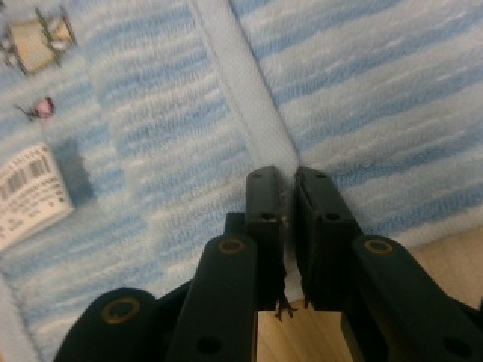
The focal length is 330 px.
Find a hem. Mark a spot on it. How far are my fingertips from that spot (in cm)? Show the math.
Where the fingertips would meet: at (279, 199), depth ≈ 11.2 cm
Hem: at (251, 97), depth ≈ 10.7 cm
Forward = object depth - fingertip depth = 10.7 - 11.2 = -0.5 cm
Right of the fingertips ≈ -0.9 cm
Down from the fingertips ≈ -3.4 cm
Straight-line distance = √(forward² + right² + down²) = √((-0.5)² + (-0.9)² + (-3.4)²) = 3.6 cm
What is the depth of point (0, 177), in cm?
11.6
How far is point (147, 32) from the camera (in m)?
0.115
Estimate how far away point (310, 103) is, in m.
0.104
